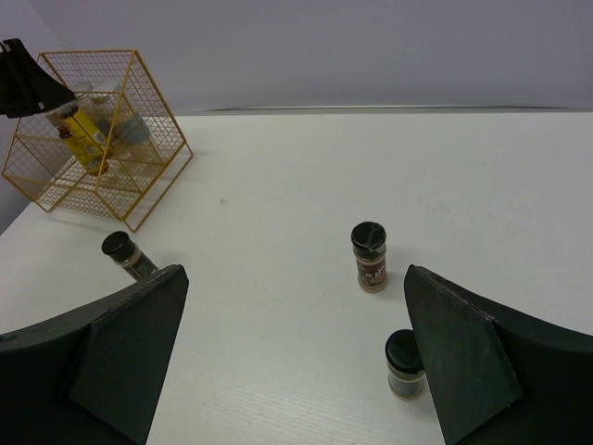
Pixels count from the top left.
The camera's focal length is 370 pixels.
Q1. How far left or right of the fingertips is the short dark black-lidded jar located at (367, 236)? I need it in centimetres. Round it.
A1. About 8 centimetres to the right, I think.

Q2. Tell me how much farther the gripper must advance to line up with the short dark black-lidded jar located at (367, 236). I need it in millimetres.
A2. That'd be 179 millimetres.

